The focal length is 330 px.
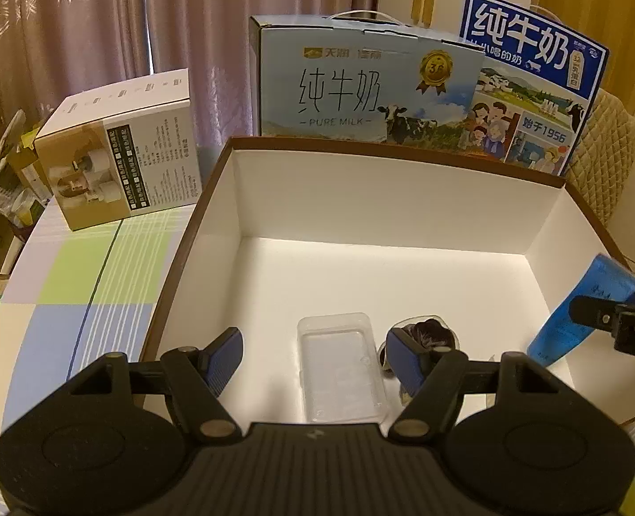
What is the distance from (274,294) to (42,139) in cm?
29.2

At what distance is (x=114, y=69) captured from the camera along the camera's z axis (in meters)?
0.952

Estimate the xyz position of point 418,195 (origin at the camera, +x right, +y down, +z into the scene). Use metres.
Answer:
(0.094, -0.058, 0.293)

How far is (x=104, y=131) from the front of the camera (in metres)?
0.263

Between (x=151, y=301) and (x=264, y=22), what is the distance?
0.287 metres

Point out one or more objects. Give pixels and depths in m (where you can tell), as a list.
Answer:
- blue tube (558,335): 0.205 m
- white appliance box (124,149): 0.286 m
- clear plastic case (342,367)
- checked tablecloth (80,291): 0.272 m
- dark snack packet (422,333)

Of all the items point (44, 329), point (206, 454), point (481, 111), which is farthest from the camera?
point (481, 111)

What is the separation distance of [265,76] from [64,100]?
274 mm

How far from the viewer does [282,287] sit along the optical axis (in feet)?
0.984

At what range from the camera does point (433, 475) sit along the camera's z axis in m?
0.046

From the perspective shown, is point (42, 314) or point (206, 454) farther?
point (42, 314)

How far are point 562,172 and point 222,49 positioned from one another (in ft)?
3.790

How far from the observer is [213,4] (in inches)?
34.57

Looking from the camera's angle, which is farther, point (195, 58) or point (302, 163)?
point (195, 58)

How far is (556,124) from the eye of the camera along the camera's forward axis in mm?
366

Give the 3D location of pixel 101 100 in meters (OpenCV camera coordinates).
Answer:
(-0.247, -0.180, 0.288)

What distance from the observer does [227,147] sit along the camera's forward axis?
0.807 feet

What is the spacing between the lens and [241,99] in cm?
118.1
